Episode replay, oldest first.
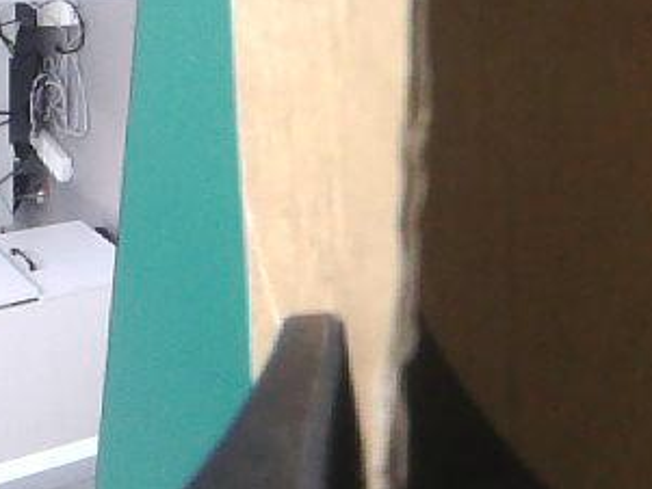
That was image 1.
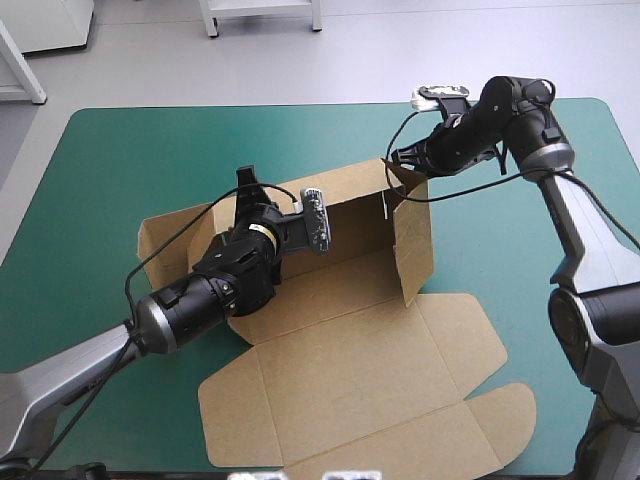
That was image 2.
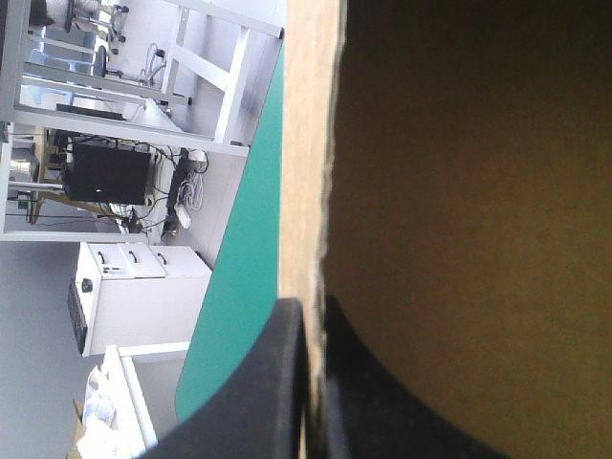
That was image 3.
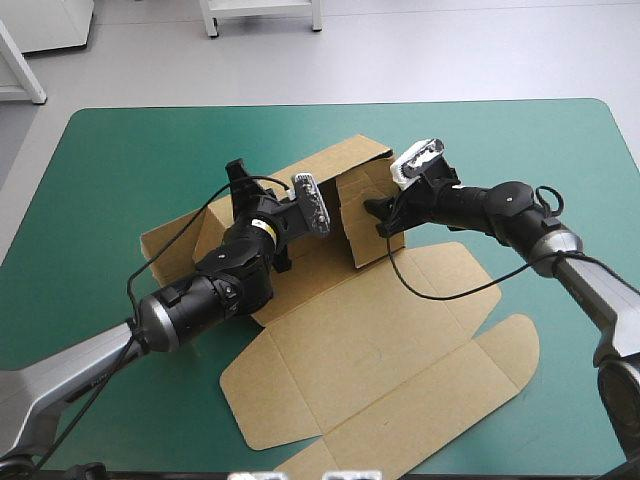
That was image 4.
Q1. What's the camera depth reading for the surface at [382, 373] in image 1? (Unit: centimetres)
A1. 10.1 cm.

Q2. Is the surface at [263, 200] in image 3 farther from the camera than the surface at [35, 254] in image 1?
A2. No.

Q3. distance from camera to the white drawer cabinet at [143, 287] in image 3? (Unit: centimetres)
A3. 238.5 cm.

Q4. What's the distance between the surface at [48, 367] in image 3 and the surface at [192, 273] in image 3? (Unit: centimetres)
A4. 118.8 cm.

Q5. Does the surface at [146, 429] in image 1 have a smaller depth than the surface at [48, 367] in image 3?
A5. Yes.

